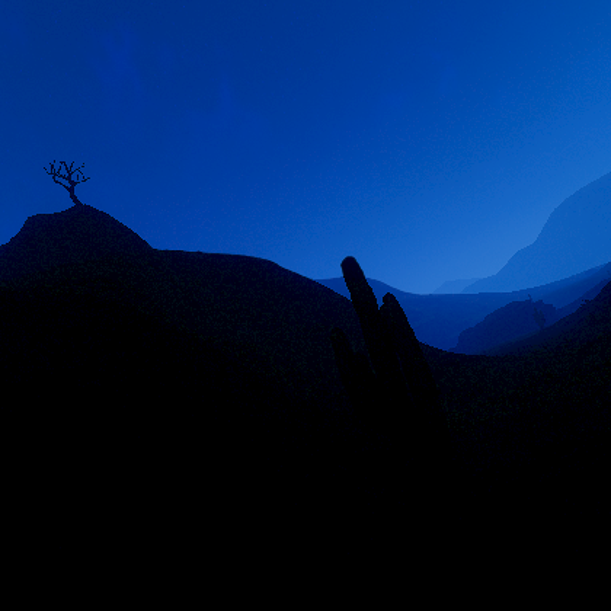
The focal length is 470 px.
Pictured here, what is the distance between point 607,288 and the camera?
34523mm

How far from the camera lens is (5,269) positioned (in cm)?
2922

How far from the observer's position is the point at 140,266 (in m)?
21.3

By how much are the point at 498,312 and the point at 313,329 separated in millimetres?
62902

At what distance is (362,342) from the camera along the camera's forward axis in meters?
24.3

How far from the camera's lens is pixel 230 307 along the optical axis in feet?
81.7

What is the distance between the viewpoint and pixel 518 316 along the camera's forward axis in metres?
75.3

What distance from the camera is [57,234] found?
1178 inches

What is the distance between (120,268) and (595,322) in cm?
2695

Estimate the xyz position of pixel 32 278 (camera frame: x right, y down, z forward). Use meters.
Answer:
(-11.04, -1.12, 18.03)

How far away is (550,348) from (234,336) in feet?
58.8

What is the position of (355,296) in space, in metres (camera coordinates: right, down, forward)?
(0.88, -0.16, 8.60)

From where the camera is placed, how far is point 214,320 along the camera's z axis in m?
22.0

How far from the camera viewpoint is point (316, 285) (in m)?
29.4

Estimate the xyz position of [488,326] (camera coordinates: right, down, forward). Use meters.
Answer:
(28.25, 3.51, 76.09)
